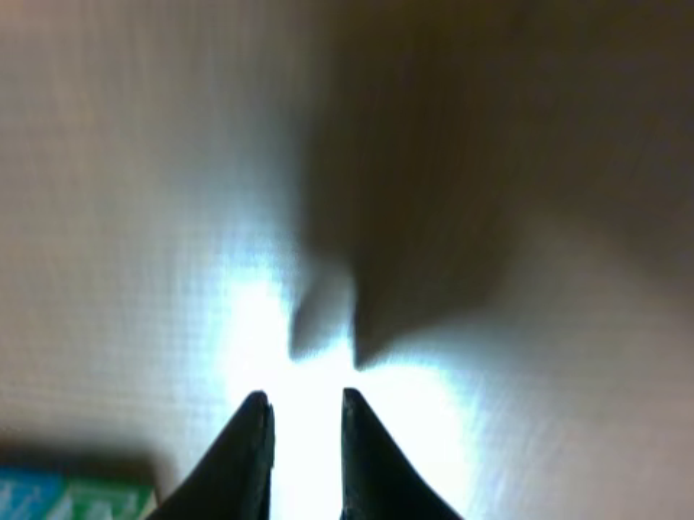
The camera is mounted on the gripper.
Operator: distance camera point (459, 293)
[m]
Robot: 0.099 m.
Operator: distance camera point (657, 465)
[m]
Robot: 0.106 m.
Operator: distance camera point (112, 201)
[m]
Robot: 0.100 m.
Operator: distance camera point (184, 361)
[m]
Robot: 0.111 m.
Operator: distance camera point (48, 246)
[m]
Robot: 0.106 m.
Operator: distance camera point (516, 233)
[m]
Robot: 0.093 m.
